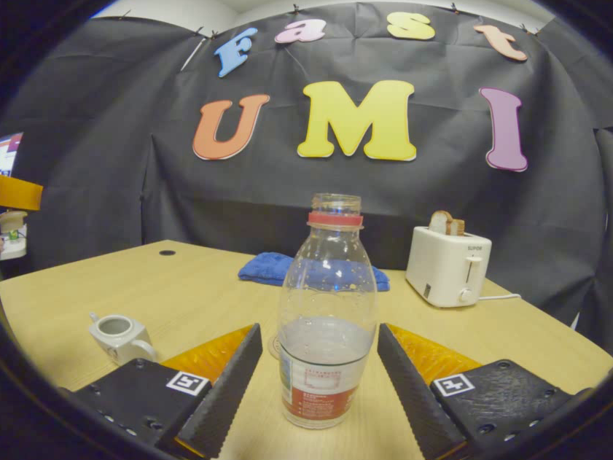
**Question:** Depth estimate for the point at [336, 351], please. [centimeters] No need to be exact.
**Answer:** 12cm

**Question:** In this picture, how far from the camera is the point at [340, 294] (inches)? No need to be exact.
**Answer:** 5in

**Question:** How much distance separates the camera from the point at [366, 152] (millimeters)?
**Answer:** 637mm

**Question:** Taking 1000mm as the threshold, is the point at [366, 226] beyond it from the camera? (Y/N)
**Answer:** N

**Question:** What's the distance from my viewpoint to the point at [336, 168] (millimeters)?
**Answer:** 677mm

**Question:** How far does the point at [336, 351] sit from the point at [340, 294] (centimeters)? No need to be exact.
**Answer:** 4cm

